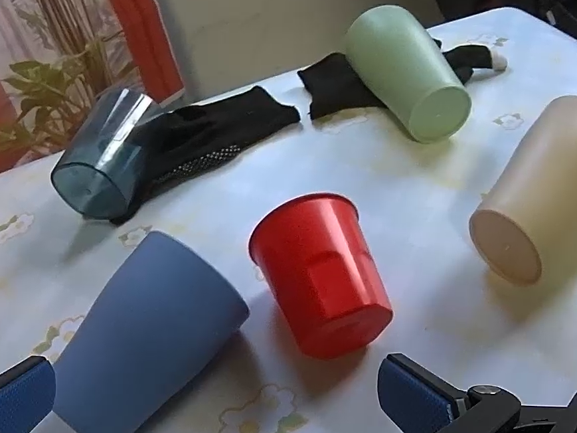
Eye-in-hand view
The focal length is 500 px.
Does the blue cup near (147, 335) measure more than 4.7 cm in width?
yes

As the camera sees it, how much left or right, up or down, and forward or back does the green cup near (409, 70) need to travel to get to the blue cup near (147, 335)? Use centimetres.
16.9 cm left, then 16.5 cm down, then 9.5 cm back

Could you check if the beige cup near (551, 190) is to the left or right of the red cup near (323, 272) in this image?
right

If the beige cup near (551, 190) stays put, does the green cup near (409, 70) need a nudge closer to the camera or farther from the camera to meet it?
closer

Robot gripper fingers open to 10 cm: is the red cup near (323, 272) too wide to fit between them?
no

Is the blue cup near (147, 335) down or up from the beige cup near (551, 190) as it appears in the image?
down

